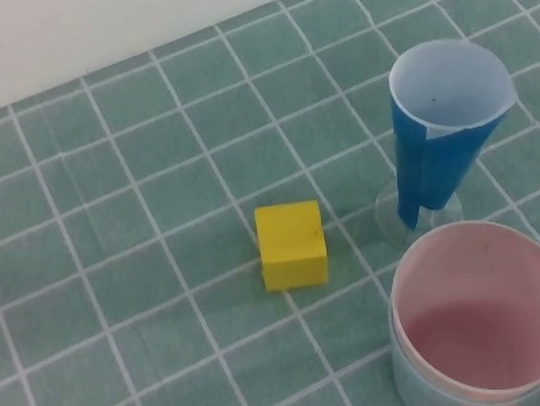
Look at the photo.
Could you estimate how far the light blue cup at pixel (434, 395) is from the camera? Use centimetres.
Its depth is about 36.2 centimetres.
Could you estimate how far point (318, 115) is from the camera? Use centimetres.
Its depth is about 54.2 centimetres.
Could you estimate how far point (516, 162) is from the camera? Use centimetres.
Its depth is about 51.6 centimetres.
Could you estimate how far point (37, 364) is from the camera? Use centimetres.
Its depth is about 46.1 centimetres.
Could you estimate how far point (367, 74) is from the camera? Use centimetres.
Its depth is about 55.8 centimetres.
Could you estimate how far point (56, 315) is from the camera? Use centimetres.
Its depth is about 47.6 centimetres.
